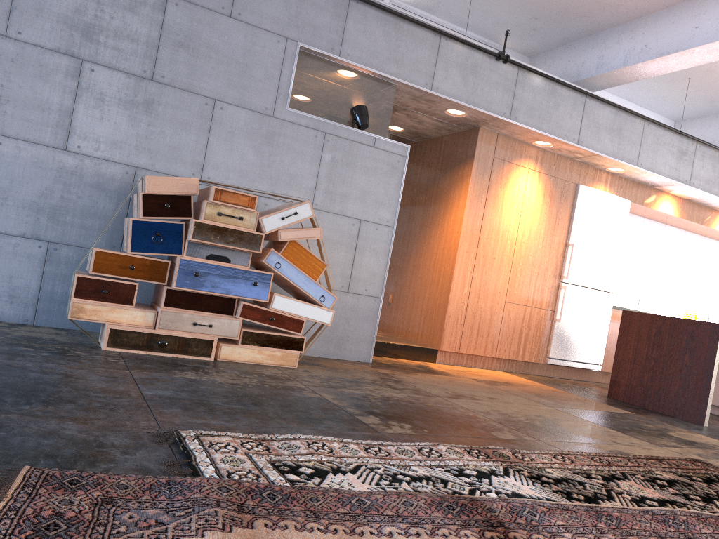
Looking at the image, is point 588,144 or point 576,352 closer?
point 588,144

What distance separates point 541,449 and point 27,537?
2.68 meters

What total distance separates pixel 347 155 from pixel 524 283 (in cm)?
292

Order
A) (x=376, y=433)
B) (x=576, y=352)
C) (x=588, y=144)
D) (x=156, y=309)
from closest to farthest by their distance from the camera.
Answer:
(x=376, y=433) < (x=156, y=309) < (x=588, y=144) < (x=576, y=352)

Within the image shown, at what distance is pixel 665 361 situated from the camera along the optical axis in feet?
20.3

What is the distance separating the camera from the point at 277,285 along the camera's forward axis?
5.23 metres

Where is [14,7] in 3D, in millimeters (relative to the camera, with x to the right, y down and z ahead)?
(-2657, -1971, 4443)

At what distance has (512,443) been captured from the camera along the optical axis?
11.5 ft

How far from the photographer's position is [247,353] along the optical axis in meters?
4.66

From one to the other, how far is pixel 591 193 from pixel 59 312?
6083 mm

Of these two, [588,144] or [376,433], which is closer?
[376,433]

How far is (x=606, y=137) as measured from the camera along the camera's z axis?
286 inches

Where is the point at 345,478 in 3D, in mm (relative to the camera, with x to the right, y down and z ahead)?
(-145, 710, 2260)

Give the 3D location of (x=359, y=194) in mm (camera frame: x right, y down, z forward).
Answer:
(-252, -835, 5826)

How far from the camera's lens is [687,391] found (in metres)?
5.94

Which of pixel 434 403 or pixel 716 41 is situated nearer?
pixel 434 403

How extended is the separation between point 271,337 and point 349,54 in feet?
8.94

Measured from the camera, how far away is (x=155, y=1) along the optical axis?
4874 mm

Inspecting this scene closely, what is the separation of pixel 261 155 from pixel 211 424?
3.13 m

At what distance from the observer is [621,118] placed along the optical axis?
7.35 metres

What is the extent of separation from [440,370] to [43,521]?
5.08m

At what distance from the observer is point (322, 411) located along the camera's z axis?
136 inches

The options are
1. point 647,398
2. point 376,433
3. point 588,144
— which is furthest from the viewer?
point 588,144
